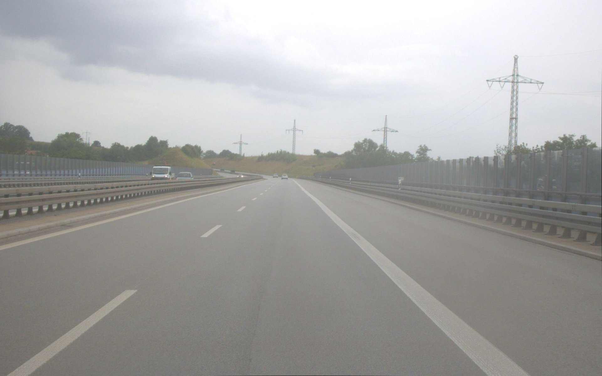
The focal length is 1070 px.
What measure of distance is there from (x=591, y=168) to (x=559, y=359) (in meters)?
19.9

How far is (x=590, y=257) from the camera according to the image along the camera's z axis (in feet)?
64.0

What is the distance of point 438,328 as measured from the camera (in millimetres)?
10550

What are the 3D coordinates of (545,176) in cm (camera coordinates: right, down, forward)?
(778, -24, 3390)

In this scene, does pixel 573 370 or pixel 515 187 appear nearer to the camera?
pixel 573 370

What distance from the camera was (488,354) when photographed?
29.5 ft

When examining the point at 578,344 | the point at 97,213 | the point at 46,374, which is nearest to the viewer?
the point at 46,374

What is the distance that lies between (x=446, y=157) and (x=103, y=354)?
157ft

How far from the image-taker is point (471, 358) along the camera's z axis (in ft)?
28.8

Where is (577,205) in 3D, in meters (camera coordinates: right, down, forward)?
(6.43, 0.48, 24.84)

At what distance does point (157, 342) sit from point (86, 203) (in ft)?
95.8

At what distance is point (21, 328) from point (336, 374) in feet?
12.0

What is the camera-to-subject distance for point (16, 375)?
778 centimetres

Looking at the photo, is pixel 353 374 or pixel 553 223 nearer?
pixel 353 374

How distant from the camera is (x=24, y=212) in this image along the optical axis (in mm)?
29653

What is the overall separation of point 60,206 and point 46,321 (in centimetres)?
2386

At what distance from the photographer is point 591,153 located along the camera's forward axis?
1098 inches

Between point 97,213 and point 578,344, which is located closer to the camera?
point 578,344

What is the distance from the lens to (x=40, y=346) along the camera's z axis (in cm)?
918

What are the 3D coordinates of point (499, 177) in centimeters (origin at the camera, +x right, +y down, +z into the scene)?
(784, -26, 4192)

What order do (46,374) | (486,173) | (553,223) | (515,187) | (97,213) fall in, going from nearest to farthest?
(46,374), (553,223), (97,213), (515,187), (486,173)

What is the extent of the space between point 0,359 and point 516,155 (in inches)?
1221

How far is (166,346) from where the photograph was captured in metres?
9.27
